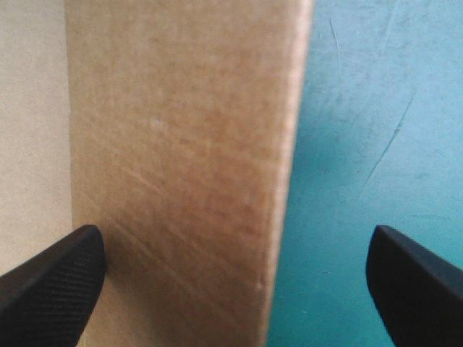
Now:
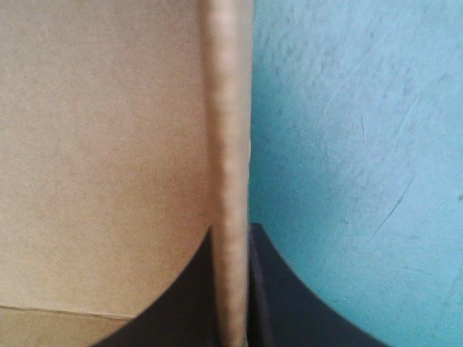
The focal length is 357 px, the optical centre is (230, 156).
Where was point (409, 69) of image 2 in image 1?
out of view
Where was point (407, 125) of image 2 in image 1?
[400, 16]
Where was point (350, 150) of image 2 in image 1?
[319, 70]
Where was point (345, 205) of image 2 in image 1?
[322, 150]
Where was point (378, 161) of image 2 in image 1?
[362, 80]
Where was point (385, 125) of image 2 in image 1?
[366, 22]
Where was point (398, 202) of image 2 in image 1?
[396, 133]
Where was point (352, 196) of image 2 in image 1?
[331, 137]
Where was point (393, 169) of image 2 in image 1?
[384, 88]
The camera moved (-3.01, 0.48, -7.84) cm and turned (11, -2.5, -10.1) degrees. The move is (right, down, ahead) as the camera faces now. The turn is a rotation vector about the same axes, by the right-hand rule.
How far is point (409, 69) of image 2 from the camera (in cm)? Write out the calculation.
Match in image 1: out of view, so can't triangulate
Depth ≈ 23.1 cm
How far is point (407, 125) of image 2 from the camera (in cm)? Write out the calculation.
Match in image 1: (400, 16)
Lens distortion: small
Corrected for the turn = (400, 16) rotated by (-11, 2.5, 10.1) degrees = (427, 120)
Disparity in x = 427 - 407 = 20 px
Pixels from centre = 427 - 230 = 197 px
Depth = (focal length * move right - pixels from centre * move ahead) / disparity = (357 * (-3.01) - 197 * (-7.84)) / 20 = (-1074.57 - (-1544.48)) / 20 = 469.91 / 20 = 23.5 cm
